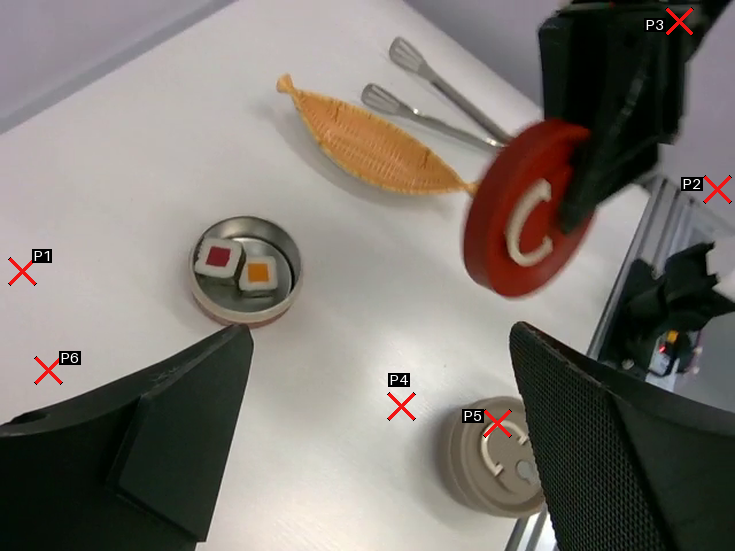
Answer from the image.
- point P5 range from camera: 456mm
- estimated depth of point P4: 496mm
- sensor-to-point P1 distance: 433mm
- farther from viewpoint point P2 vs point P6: point P2
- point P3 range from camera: 238mm
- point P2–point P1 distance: 1002mm
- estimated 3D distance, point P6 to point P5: 434mm
